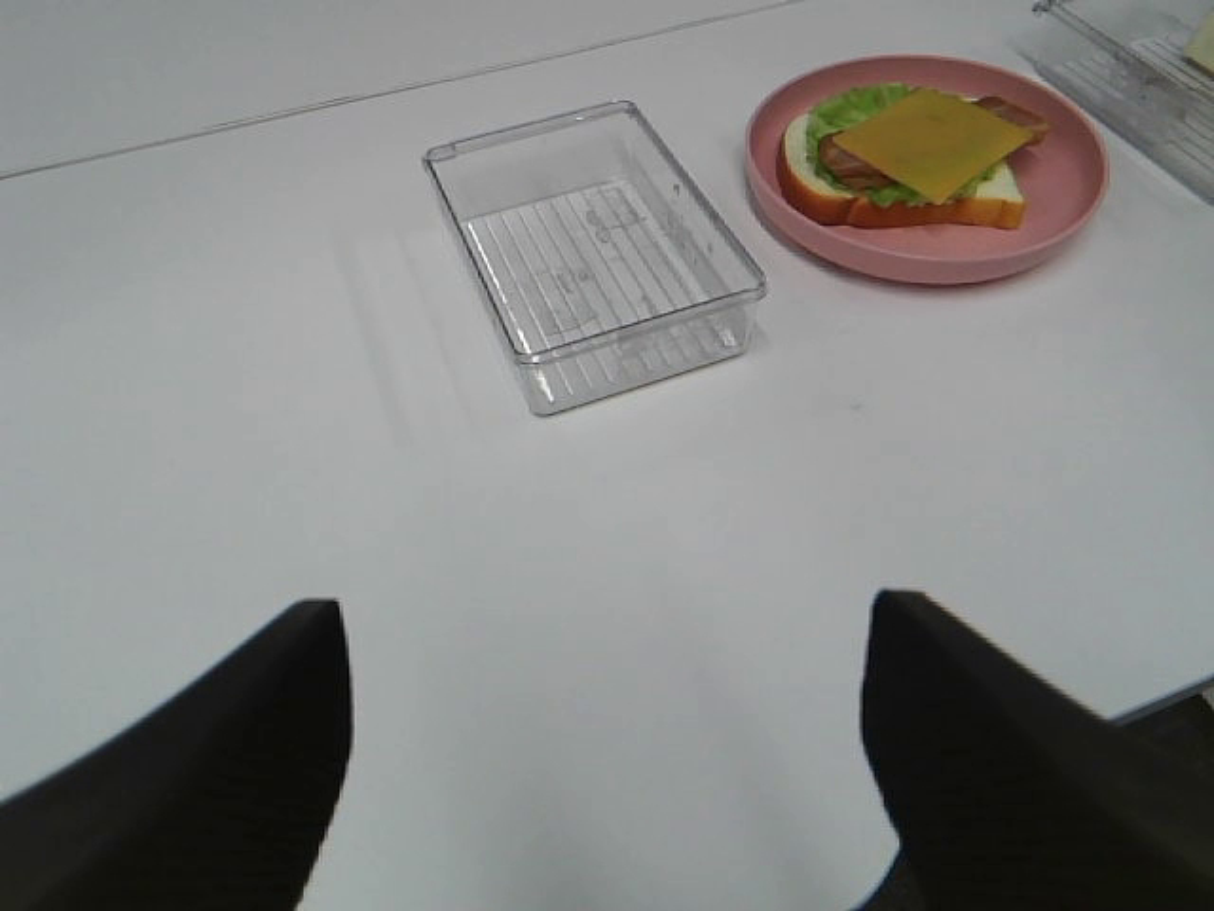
Based on the photo, is the sandwich narrow enough to grip with fingers that open to 20 cm?
Yes.
For horizontal centring in the photo, must the bread travel left or right?
Left.
Measured from the camera's view, what's the offset of the bread at pixel (996, 204) from the sandwich at pixel (892, 152) in left/right, up/down and forward/back?
5.5 cm right; 3.3 cm down; 1.4 cm back.
